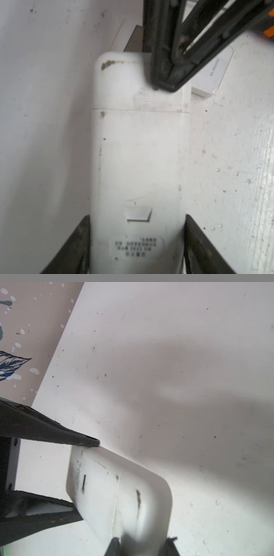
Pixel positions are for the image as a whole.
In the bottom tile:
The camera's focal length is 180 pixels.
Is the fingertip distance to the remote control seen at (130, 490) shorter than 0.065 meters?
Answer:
Yes.
